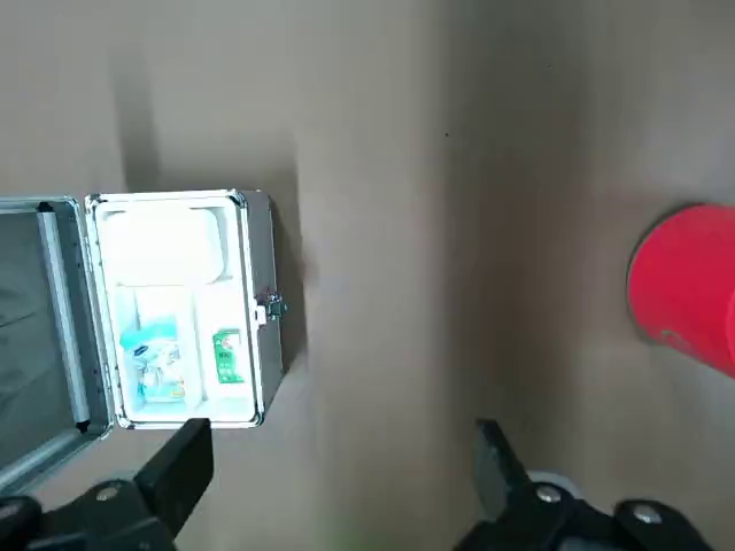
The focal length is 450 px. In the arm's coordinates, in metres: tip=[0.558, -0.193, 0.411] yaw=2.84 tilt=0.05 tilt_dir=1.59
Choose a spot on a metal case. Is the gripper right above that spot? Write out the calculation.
Metal case: at (173, 310)
Spot straight below the gripper: (363, 265)
Gap right in the image ≈ -0.206 m
Gap up in the image ≈ -0.037 m
Image right, in the arm's axes = (cos(yaw), sin(yaw)) = (cos(2.84), sin(2.84)) = (-0.955, 0.297)
Image up, in the arm's axes = (-sin(yaw), cos(yaw)) = (-0.297, -0.955)
Move = gap right * image right + gap up * image up = -0.206 * (-0.955, 0.297) + (-0.037) * (-0.297, -0.955) = (0.208, -0.026) m
New position = tip + move = (0.558, -0.193) + (0.208, -0.026) = (0.766, -0.219) m
Length of the move = sqrt(0.208^2 + (-0.026)^2) = 0.210 m
Lined up (within 0.02 m)? 0.210 >= 0.02, so no
